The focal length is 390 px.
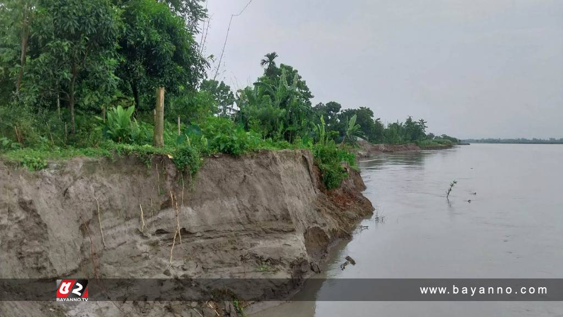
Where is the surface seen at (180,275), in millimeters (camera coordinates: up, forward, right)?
(-1772, 5961, -1538)

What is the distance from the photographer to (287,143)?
10133 millimetres

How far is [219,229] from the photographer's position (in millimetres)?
6707

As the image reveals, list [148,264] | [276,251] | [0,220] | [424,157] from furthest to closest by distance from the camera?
[424,157] → [276,251] → [148,264] → [0,220]

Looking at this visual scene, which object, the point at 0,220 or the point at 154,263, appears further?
the point at 154,263

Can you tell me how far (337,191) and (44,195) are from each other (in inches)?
367

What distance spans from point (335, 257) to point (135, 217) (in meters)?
4.84

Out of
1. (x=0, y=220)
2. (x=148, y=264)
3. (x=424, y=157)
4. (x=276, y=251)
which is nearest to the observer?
(x=0, y=220)

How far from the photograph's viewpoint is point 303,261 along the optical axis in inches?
290

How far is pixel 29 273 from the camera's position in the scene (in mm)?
4844

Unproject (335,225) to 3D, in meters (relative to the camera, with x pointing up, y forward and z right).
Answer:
(-1.77, 10.34, 1.42)

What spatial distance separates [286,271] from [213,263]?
138 cm

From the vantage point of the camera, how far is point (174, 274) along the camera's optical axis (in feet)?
19.4

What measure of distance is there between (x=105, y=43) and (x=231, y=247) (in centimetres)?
466

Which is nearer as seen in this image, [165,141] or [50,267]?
[50,267]

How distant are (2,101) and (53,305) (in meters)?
4.56

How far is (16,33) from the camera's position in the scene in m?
7.14

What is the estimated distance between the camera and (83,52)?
716cm

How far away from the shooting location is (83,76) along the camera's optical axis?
25.2ft

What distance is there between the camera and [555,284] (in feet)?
25.4

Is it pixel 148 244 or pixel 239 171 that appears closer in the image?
pixel 148 244

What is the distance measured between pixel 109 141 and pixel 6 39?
3.14 metres

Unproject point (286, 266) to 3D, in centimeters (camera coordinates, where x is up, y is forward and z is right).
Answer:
(-193, 703, 9)
